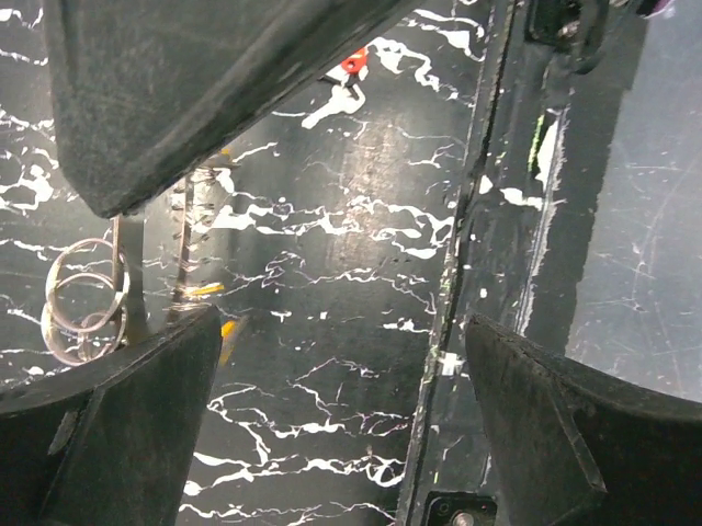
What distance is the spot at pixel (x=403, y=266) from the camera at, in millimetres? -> ~362 millimetres
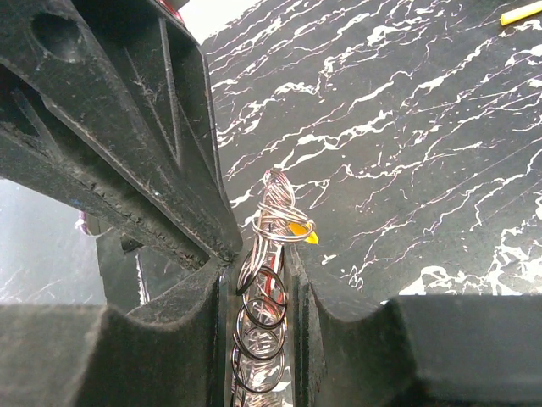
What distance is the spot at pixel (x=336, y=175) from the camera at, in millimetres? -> ~380 millimetres
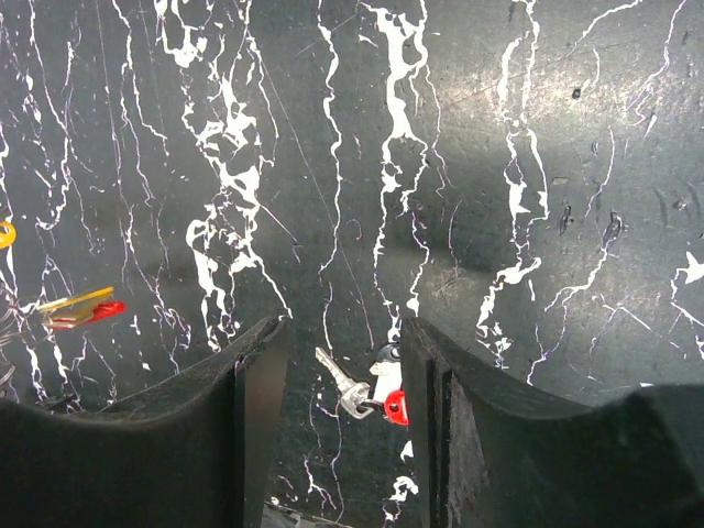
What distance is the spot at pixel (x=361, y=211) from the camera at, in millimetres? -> ~243 millimetres
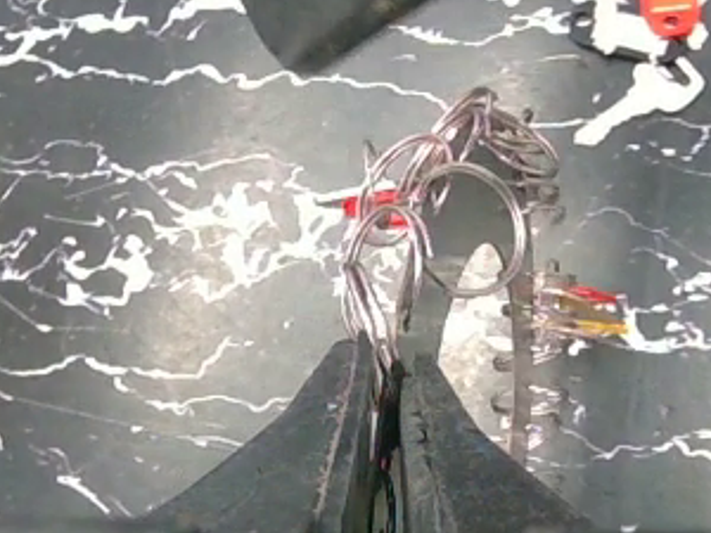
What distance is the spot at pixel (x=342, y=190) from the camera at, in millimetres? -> ~388 millimetres
